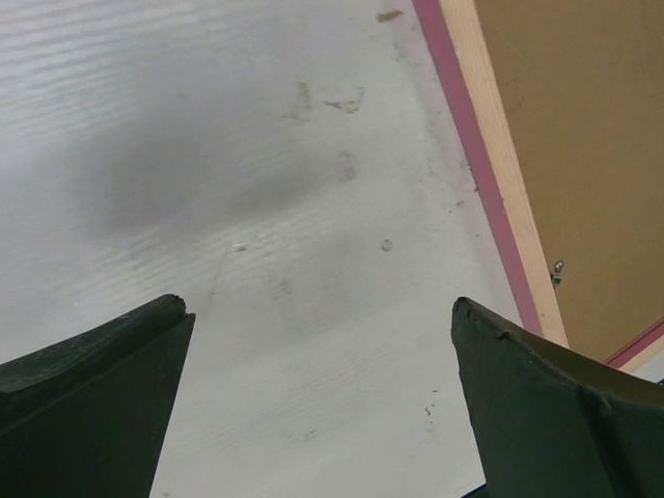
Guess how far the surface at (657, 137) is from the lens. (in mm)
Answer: Around 274 mm
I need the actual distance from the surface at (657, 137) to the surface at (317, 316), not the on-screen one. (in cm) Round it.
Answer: Around 24 cm
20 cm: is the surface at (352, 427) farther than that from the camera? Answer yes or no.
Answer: Yes
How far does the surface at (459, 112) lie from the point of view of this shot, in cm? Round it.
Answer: Around 22 cm
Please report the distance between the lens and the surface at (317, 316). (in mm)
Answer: Around 242 mm
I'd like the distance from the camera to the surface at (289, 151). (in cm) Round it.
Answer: Around 20 cm
